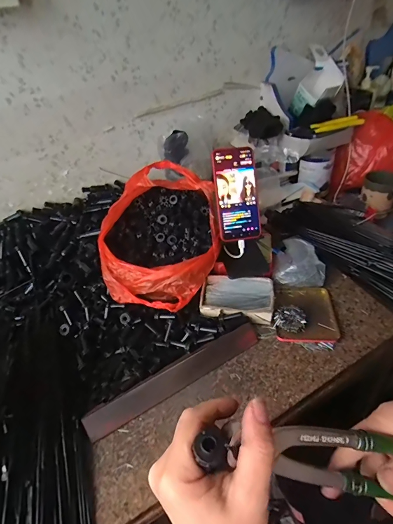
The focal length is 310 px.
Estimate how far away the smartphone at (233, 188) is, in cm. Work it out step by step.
Edge pixels: (231, 147), (241, 240)
Physical size across the line of sight ~ 16.8 cm
Size in the image = sqrt((241 - 231)**2 + (240 - 147)**2) = 94 px
Distance = focal length * physical size / size in the image = 310 * 16.8 / 94 = 55.4 cm
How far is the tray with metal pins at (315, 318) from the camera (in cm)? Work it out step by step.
Edge pixels: (276, 333), (341, 333)
Physical size across the line of sight ~ 11.5 cm
Size in the image = 341 - 276 = 65 px
Distance = focal length * physical size / size in the image = 310 * 11.5 / 65 = 54.8 cm
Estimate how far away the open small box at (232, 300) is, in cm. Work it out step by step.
Edge pixels: (200, 295), (274, 302)
Physical size across the line of sight ~ 13.6 cm
Size in the image = sqrt((274 - 200)**2 + (302 - 295)**2) = 74 px
Distance = focal length * physical size / size in the image = 310 * 13.6 / 74 = 57.0 cm
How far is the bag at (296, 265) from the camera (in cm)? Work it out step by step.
Edge pixels: (273, 265), (325, 265)
Physical size across the line of sight ~ 10.3 cm
Size in the image = 325 - 273 = 52 px
Distance = focal length * physical size / size in the image = 310 * 10.3 / 52 = 61.4 cm
